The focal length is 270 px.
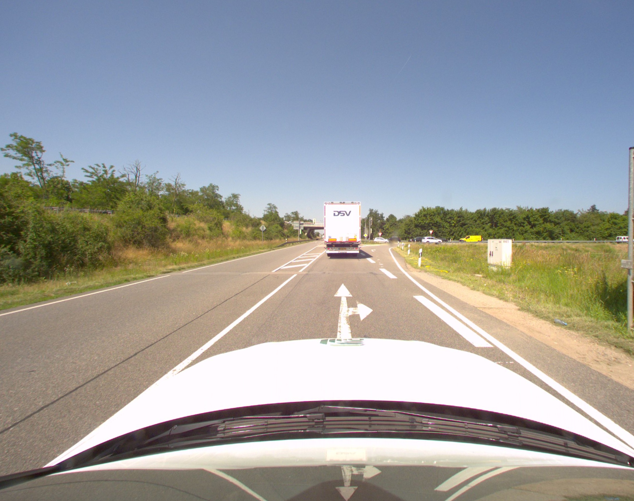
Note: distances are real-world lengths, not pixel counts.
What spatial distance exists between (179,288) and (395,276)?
289 inches

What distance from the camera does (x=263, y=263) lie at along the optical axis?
53.3 ft

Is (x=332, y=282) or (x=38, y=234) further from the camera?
(x=38, y=234)

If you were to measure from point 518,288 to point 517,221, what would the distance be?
3283 inches

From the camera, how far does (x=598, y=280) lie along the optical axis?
5.42 m

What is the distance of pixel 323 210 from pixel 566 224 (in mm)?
85707

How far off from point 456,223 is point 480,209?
10.3 metres

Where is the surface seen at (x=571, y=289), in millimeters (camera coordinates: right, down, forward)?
(6275, 946, 6198)

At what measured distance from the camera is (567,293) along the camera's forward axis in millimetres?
6090

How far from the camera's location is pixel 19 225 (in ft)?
39.6

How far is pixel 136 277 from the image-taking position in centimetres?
1146

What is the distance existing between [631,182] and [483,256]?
10847 millimetres

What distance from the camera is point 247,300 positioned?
22.6 ft

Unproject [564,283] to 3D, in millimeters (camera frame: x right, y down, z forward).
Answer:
(6716, 880, 6833)

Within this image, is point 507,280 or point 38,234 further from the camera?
point 38,234

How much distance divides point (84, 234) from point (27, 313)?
11.3 meters

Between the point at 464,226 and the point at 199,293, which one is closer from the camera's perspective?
the point at 199,293

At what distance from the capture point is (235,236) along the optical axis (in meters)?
37.3

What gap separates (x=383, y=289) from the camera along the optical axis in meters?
7.83

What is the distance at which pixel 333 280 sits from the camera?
940 centimetres

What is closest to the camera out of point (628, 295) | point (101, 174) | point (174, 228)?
point (628, 295)

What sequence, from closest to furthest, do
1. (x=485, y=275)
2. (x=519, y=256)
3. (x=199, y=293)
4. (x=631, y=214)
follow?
(x=631, y=214) < (x=199, y=293) < (x=485, y=275) < (x=519, y=256)

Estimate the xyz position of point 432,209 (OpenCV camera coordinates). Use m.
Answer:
(33.19, -11.71, 74.19)
